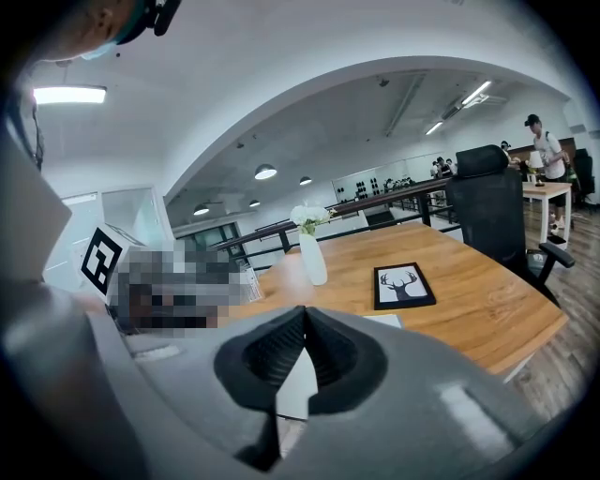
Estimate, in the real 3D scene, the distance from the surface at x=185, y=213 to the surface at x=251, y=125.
~4.65 m
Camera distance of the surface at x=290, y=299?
~0.48 m
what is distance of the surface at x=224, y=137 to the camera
~1.31 m
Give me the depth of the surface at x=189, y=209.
~4.28 m
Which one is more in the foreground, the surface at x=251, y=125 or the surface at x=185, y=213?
the surface at x=251, y=125
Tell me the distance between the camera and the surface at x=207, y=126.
~1.30 m
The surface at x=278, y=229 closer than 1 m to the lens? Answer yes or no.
no
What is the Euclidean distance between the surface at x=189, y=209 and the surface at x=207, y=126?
~4.17 m
